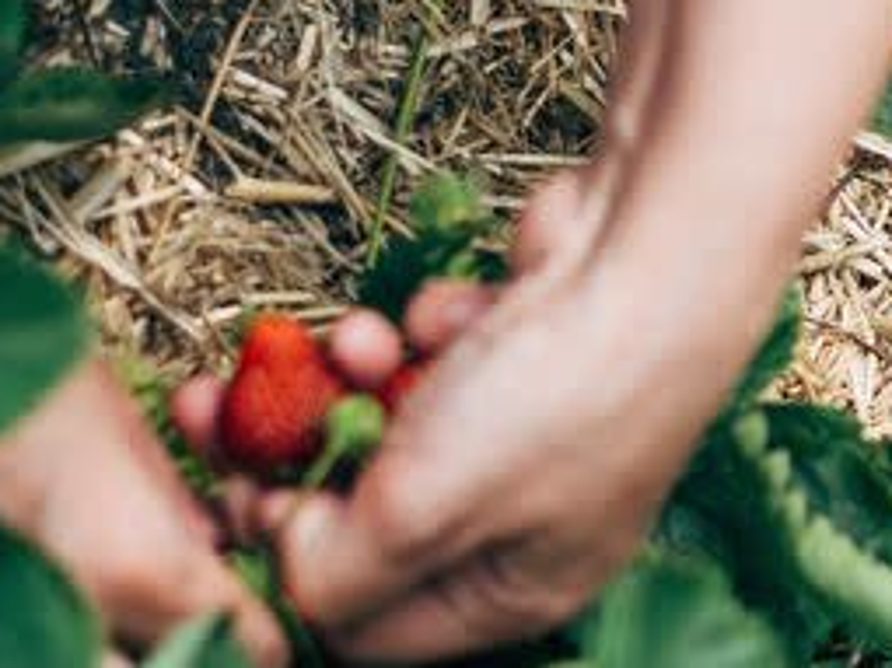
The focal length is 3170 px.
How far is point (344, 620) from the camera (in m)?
0.608
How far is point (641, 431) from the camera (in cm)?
59.5
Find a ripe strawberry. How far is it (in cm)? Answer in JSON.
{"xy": [278, 396], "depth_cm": 62.7}
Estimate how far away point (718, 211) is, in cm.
60.8
